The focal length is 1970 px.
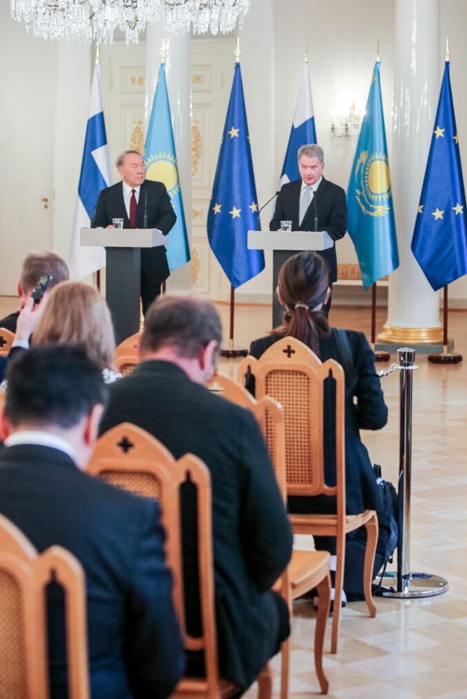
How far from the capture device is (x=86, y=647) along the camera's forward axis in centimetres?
267

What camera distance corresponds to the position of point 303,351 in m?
5.90

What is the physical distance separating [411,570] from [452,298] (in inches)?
762

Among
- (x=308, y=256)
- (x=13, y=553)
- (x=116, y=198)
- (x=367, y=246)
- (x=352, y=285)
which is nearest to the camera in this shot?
(x=13, y=553)

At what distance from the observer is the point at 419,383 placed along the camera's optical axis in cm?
1570

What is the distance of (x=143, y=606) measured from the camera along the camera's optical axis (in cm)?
278

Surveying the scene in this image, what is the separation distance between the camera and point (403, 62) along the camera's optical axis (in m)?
18.1

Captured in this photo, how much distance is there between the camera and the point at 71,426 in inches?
117

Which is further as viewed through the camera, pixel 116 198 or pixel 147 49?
pixel 147 49

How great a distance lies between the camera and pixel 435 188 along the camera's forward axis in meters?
17.4

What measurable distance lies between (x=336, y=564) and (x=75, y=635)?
3856 millimetres

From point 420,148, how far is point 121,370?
38.0ft

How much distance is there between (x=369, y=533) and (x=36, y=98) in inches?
850

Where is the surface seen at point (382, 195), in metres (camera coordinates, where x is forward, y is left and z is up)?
(17.33, -1.32, 1.36)

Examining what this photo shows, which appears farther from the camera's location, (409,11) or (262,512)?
(409,11)

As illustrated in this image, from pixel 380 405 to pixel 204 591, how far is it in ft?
9.20

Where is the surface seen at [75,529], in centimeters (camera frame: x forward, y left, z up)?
(271, 22, -25)

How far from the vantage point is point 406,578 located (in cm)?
713

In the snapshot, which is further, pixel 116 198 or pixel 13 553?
pixel 116 198

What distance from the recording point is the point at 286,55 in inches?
1024

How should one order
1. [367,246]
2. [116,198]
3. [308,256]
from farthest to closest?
1. [367,246]
2. [116,198]
3. [308,256]

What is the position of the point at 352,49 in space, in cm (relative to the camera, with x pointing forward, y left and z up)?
(2589, -157, 396)

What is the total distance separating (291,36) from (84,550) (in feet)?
77.8
